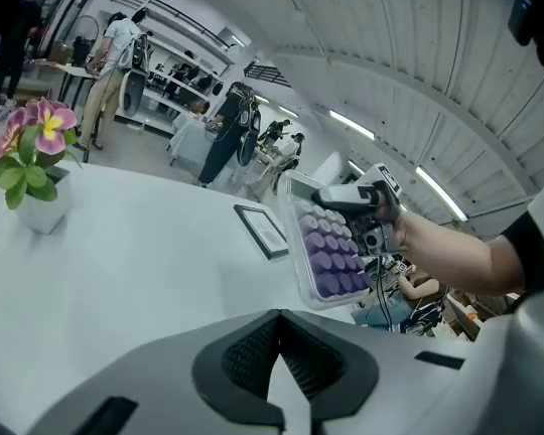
[request] Of point (265, 206) and the spot at (332, 252), which has the smaller depth?
[reply] the spot at (332, 252)
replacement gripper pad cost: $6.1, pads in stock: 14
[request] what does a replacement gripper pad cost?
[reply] A replacement gripper pad costs $6.1.
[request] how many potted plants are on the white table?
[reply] Just one.
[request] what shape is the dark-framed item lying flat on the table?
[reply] It's rectangular.
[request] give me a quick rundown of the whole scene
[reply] A wrist or gripper camera looks across a white table with a potted flower and a dark-framed item on it. On the right, an arm reaches in with a handheld device next to a clear tray of purple and white round pieces. People and equipment are in the background under a curved ribbed ceiling with strip lights.
